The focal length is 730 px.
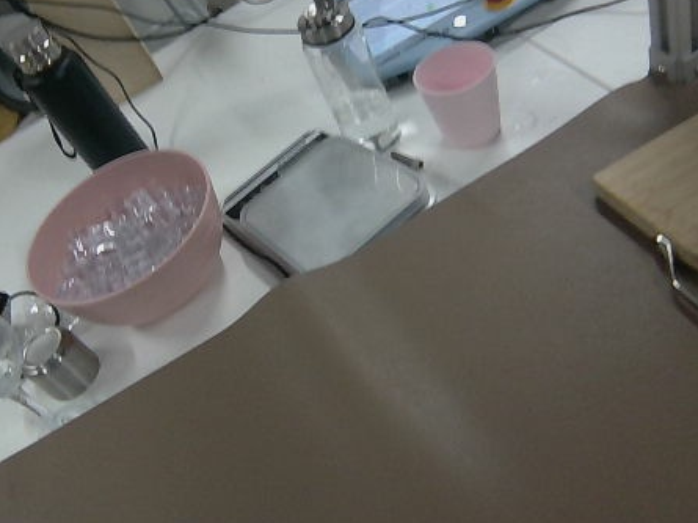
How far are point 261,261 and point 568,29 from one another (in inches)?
16.10

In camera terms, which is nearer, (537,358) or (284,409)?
(537,358)

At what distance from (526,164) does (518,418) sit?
197mm

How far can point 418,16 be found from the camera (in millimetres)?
837

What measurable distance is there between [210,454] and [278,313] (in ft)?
0.356

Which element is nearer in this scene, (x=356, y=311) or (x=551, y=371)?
(x=551, y=371)

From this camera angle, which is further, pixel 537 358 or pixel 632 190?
pixel 632 190

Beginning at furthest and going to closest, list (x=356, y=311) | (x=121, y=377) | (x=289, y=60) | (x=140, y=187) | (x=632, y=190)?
(x=289, y=60) > (x=140, y=187) > (x=121, y=377) > (x=356, y=311) > (x=632, y=190)

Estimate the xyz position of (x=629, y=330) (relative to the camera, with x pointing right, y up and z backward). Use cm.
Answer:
(15.9, -3.9, -42.8)

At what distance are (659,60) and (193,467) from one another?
0.426m

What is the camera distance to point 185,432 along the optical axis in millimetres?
485

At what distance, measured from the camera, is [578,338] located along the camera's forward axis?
1.428 ft

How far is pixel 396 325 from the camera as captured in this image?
1.585ft

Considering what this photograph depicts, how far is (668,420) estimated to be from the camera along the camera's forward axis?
390 millimetres

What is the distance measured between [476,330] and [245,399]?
15.7 cm

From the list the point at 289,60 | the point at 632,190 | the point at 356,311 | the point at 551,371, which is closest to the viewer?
the point at 551,371

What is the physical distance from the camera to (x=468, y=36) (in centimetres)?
78.7

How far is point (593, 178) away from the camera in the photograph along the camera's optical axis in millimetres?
484

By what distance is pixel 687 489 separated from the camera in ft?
1.206

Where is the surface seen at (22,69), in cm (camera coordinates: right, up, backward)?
(-34.0, 19.9, -73.3)

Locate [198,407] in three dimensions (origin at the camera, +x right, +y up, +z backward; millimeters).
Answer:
(-102, -99, -495)

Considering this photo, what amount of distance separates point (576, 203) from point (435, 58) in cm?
26.0

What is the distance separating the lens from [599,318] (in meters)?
0.439
